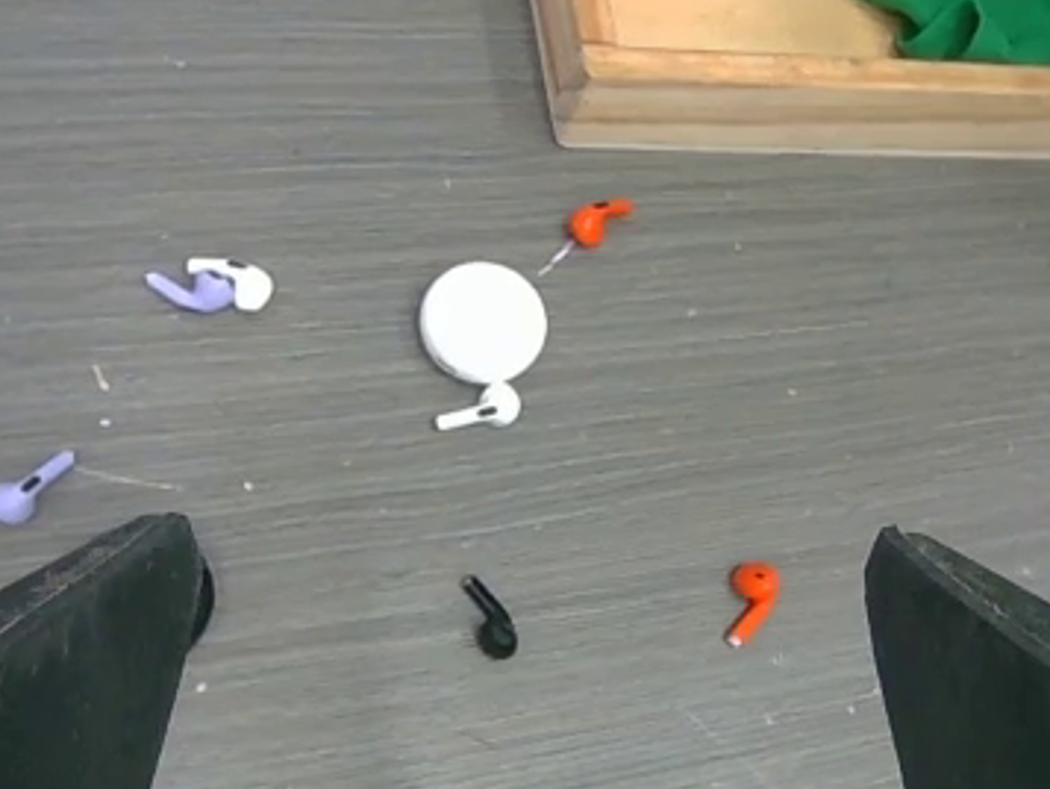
Q: If the lilac earbud located at x=10, y=501 and the round white disc traded places in a tray, with the round white disc moving to where the lilac earbud located at x=10, y=501 is, which way in the image would the round white disc move, right or left?
A: left
Q: To help someone find the round white disc, should I tell them to look left of the lilac earbud located at x=10, y=501 in the image?
A: no
